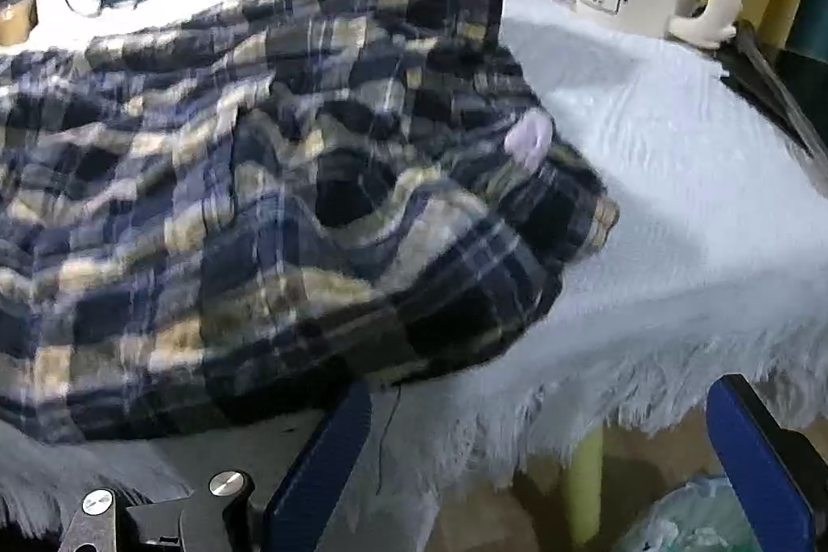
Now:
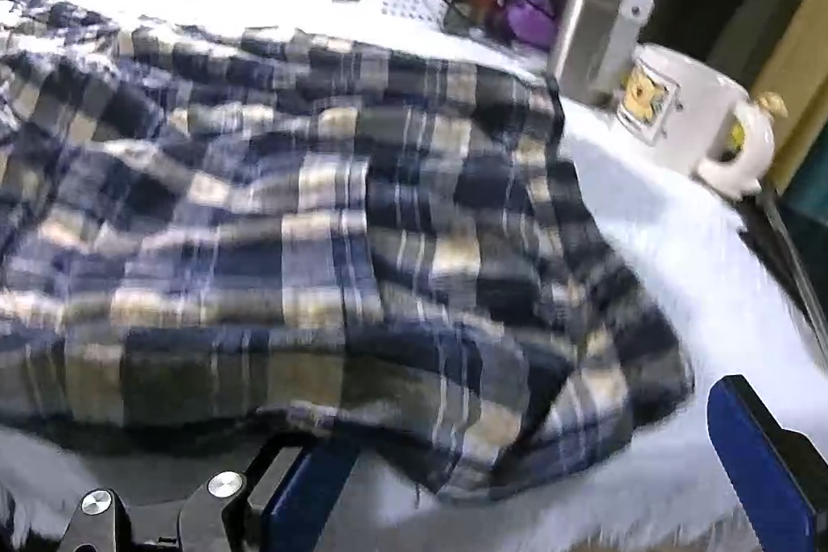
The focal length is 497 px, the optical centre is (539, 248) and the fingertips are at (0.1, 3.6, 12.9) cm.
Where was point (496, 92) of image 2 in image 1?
out of view
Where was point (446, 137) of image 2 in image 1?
[345, 34]
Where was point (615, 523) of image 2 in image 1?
[631, 401]
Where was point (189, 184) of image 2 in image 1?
[130, 145]
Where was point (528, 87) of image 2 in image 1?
out of view
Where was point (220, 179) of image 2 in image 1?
[155, 132]
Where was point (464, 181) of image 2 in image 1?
[358, 67]
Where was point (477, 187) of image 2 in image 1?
[370, 69]
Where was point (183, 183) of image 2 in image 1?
[124, 145]
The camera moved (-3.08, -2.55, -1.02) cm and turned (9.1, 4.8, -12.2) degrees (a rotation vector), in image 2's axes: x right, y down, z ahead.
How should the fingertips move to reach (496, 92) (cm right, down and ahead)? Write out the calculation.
Same point in image 1: out of view, so can't triangulate
Depth by eye ~ 25.9 cm
Right of the camera ~ -2.3 cm
Down from the camera ~ -8.5 cm
From the fingertips = (right, down, depth) - fingertips = (-2.3, -8.5, 25.9) - (0.1, 3.6, 12.9) = (-2.4, -12.1, 13.0) cm
If I closed now, would that point be between the fingertips? no
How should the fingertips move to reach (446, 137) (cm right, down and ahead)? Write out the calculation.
Same point in image 1: (345, 34)
Lens distortion: too large to triangulate
Depth by eye ~ 21.1 cm
Right of the camera ~ -4.0 cm
Down from the camera ~ -4.9 cm
From the fingertips = (right, down, depth) - fingertips = (-4.0, -4.9, 21.1) - (0.1, 3.6, 12.9) = (-4.1, -8.5, 8.2) cm
If I closed now, would that point be between the fingertips? no
